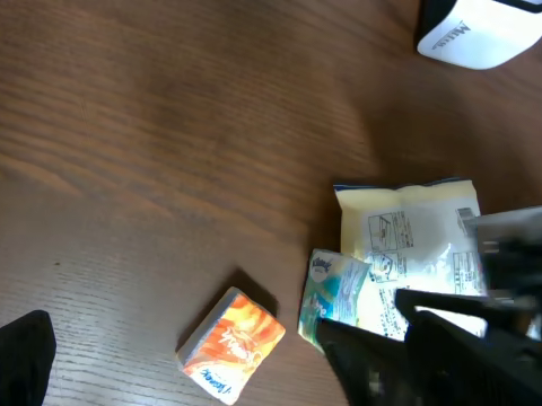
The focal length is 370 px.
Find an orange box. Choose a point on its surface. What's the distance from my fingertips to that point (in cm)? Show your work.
Where the fingertips would meet: pixel (224, 333), depth ≈ 9.5 cm
Orange box: pixel (233, 345), depth ≈ 27.5 cm
Ahead = object depth - fingertip depth = 27.5 - 9.5 = 18.0 cm
Right of the fingertips ≈ 0.5 cm
Down from the fingertips ≈ 7.3 cm
Total distance = √(ahead² + right² + down²) = √(18.0² + 0.5² + 7.3²) = 19.4 cm
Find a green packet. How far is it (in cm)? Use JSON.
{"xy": [338, 287], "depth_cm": 27.0}
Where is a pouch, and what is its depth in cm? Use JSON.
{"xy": [405, 226], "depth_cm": 29.3}
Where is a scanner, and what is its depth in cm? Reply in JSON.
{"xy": [480, 27], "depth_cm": 29.5}
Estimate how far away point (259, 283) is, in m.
0.311
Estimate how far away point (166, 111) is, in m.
0.297
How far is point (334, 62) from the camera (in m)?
0.325
